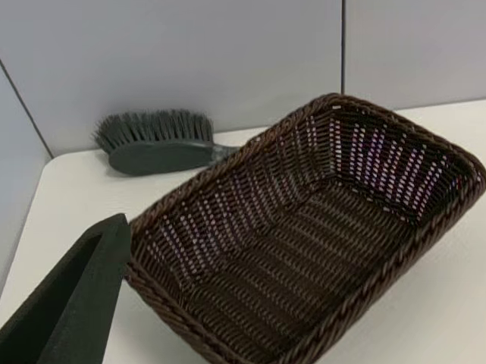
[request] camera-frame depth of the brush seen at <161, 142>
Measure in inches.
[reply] 23.4 in from the camera.
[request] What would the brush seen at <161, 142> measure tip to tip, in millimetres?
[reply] It's about 150 mm long.
